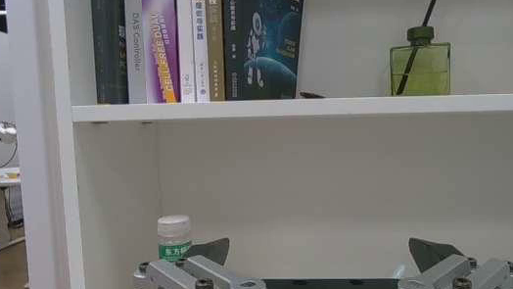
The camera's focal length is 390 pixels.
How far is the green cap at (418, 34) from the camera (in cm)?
17.3
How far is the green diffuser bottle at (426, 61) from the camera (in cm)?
17.5
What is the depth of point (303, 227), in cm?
21.0
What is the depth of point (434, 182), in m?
0.20
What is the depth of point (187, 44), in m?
0.15
